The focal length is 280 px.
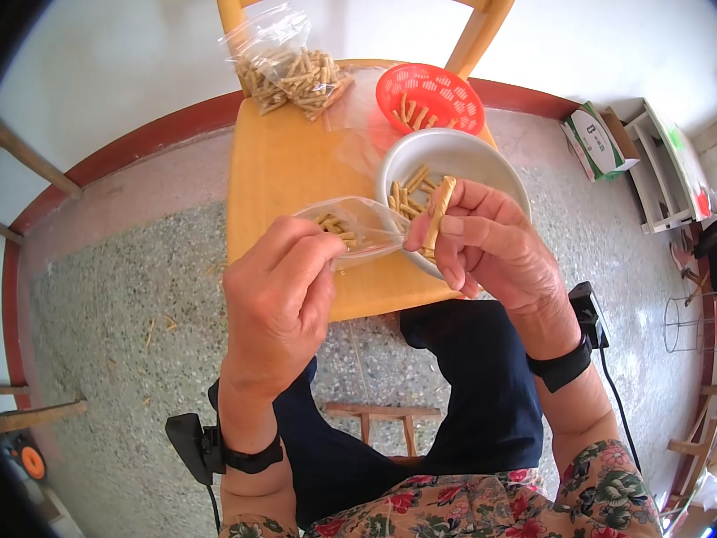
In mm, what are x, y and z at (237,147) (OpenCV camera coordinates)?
(-178, -173, 345)

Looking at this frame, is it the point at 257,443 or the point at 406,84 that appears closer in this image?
the point at 257,443

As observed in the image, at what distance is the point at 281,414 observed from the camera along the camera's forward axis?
318 mm

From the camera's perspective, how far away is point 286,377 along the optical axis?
150 millimetres

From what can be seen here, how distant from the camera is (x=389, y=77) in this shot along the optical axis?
0.334 metres

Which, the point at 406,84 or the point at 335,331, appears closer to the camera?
the point at 406,84

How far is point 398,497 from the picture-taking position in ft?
0.723

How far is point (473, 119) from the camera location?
13.54 inches

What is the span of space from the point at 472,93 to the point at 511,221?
12.05 inches

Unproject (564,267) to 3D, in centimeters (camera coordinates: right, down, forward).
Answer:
(74.2, -0.2, 79.5)

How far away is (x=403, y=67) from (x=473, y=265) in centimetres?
32.9

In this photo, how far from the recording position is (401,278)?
32.0 centimetres

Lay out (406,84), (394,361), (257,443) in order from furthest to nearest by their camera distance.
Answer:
(394,361) > (406,84) > (257,443)

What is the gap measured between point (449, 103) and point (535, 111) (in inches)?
36.43

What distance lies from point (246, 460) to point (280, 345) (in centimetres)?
14.0

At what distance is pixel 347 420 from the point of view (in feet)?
2.204

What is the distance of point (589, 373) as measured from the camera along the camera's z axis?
171 millimetres

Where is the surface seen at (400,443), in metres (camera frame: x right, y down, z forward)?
(0.109, 0.494, 0.664)

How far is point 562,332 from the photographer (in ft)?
0.550

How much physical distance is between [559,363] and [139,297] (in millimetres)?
969

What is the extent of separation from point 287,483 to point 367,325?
0.504m

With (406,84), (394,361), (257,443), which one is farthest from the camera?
(394,361)
